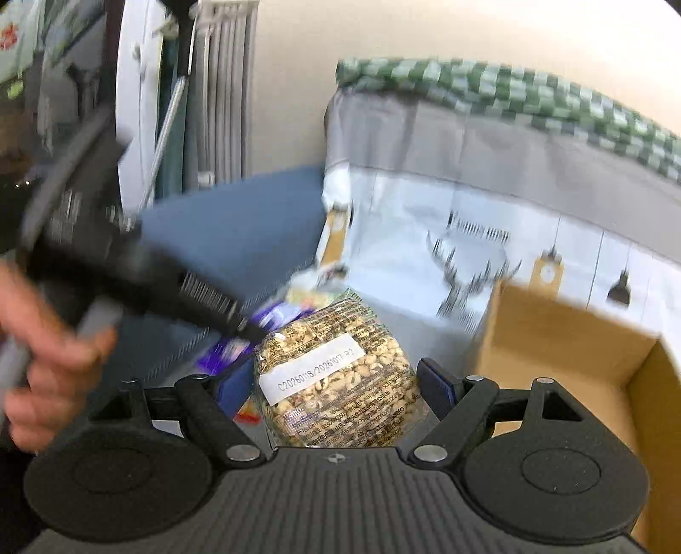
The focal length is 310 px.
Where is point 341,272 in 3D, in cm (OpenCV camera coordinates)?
(0.9, -2.4, 61.5)

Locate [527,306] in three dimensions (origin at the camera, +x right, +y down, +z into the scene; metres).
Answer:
(0.241, 0.027, 0.349)

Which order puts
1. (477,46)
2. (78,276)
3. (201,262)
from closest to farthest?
(78,276)
(201,262)
(477,46)

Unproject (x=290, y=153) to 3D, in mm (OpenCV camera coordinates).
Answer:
(-142, -406, 921)

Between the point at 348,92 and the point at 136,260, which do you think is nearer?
the point at 136,260

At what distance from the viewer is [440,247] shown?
0.58 m

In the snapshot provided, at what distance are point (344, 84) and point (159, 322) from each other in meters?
0.56

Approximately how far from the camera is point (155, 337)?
0.961 feet

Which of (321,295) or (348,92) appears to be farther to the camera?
(348,92)

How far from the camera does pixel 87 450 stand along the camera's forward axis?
0.144ft

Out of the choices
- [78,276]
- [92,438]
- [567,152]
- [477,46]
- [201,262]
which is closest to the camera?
[92,438]

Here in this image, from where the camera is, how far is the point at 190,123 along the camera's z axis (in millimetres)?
700

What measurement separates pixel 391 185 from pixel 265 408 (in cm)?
56.0

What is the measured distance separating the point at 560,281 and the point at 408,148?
387mm

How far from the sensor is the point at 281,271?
1.609 ft

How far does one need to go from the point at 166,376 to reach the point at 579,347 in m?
0.52

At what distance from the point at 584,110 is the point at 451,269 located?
44.2 cm

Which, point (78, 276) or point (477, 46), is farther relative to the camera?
point (477, 46)

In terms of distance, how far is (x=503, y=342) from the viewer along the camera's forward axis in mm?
387

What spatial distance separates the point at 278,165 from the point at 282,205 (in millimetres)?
543

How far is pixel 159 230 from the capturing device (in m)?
0.33

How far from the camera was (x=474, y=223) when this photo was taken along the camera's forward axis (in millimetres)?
548

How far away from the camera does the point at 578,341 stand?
32.8cm
